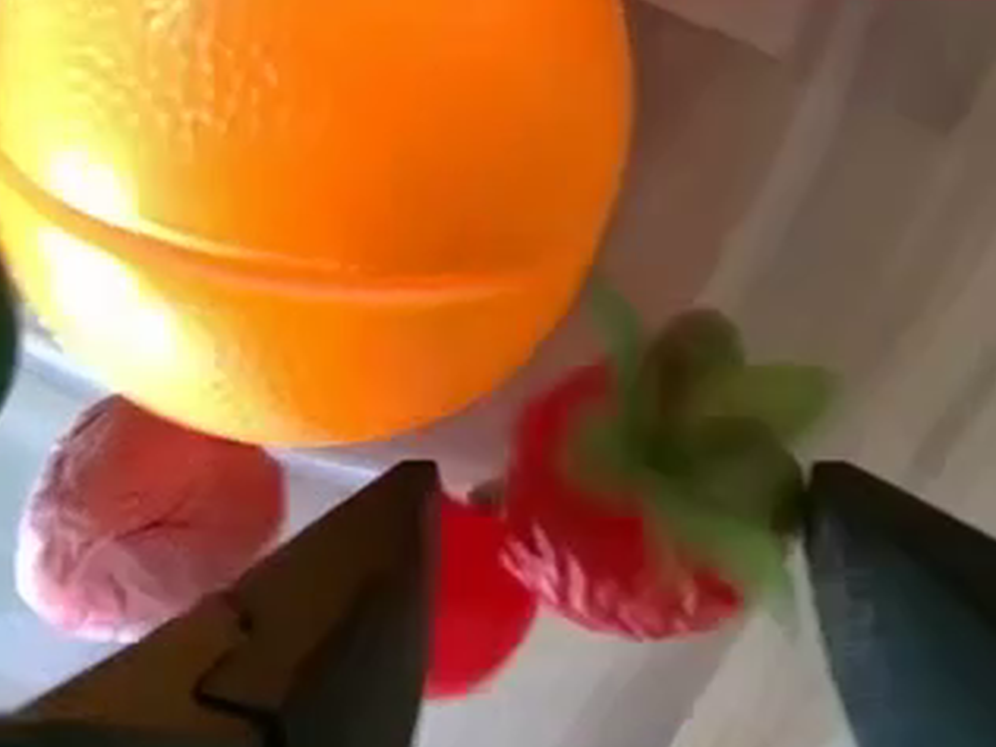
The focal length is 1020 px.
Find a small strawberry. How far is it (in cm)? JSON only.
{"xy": [657, 471], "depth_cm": 11.0}
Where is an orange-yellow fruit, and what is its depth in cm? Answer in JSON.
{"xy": [301, 121], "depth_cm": 6.9}
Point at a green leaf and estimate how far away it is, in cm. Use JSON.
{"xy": [770, 392], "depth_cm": 12.0}
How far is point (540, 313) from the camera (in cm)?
8.1
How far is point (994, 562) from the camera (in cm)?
8.1
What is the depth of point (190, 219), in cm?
7.1
